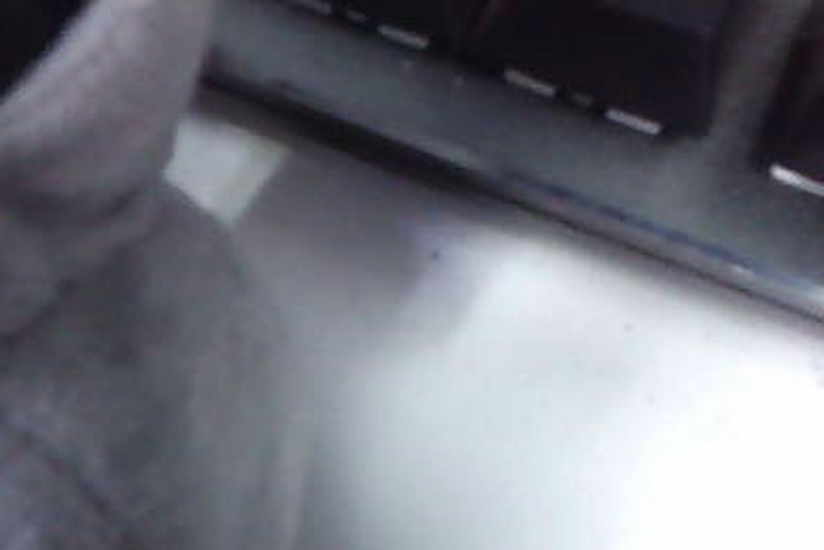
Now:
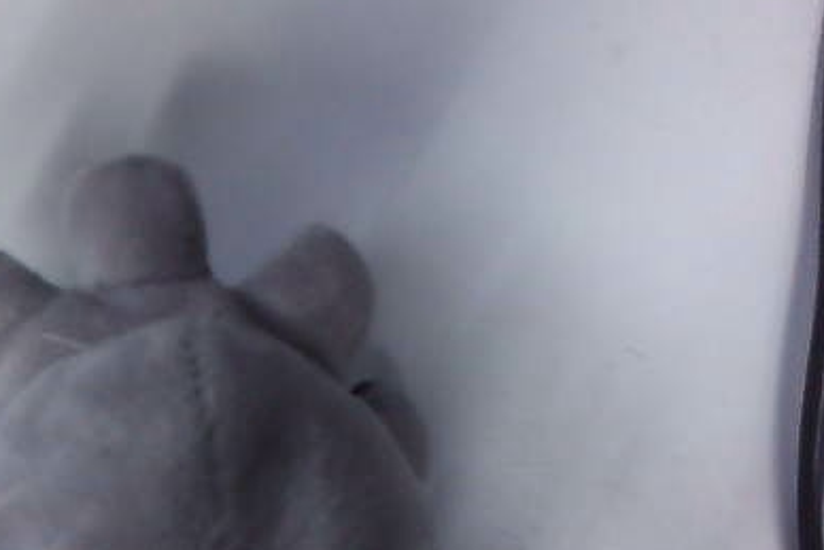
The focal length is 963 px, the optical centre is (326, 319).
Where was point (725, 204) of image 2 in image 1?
out of view
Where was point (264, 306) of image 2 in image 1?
moved
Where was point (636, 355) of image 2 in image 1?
out of view
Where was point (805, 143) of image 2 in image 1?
out of view
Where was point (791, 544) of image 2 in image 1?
out of view
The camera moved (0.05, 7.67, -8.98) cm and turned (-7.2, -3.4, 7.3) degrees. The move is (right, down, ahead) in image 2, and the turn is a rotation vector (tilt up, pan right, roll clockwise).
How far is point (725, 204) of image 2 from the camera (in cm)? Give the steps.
Same point in image 1: out of view, so can't triangulate
Depth by eye ~ 18.6 cm
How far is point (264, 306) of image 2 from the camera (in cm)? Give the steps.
Same point in image 1: it moved, so can't triangulate
Depth by eye ~ 13.3 cm
